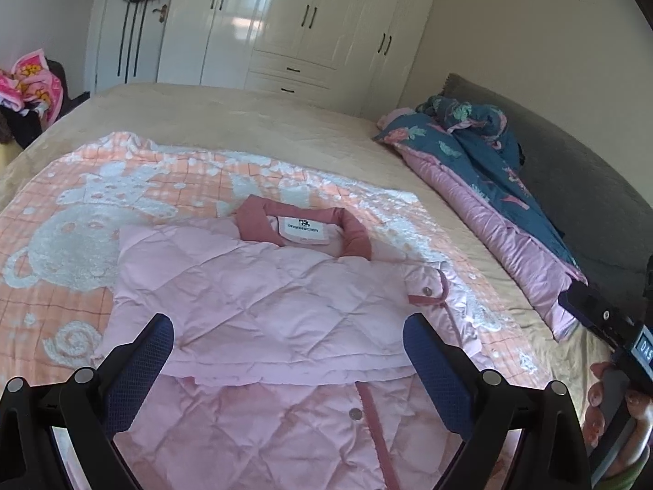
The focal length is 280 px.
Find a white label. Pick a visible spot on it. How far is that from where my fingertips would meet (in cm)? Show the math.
Where the fingertips would meet: pixel (286, 313), depth ≈ 13.1 cm
White label: pixel (298, 230), depth ≈ 47.9 cm
Forward = object depth - fingertip depth = 47.9 - 13.1 = 34.8 cm
Right of the fingertips ≈ 2.0 cm
Down from the fingertips ≈ -5.1 cm
Distance = √(forward² + right² + down²) = √(34.8² + 2.0² + (-5.1)²) = 35.2 cm
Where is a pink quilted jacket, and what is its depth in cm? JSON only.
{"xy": [287, 418], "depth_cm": 23.4}
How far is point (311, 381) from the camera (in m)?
0.27
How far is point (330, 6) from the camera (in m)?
1.84
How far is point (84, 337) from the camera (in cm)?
24.9
